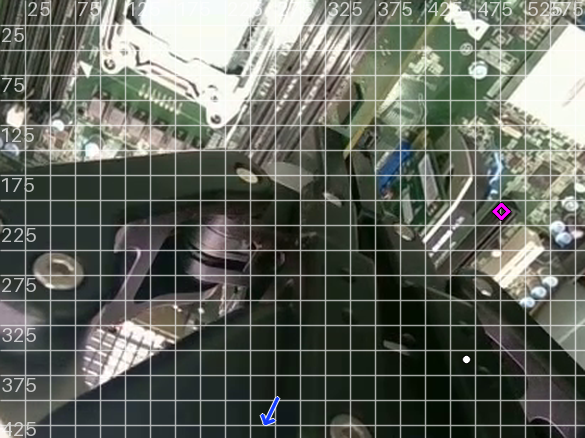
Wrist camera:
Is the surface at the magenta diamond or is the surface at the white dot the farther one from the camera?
the surface at the magenta diamond

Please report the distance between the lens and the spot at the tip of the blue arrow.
roughly 7.0 centimeters

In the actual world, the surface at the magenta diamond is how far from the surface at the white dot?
roughly 21.3 centimeters

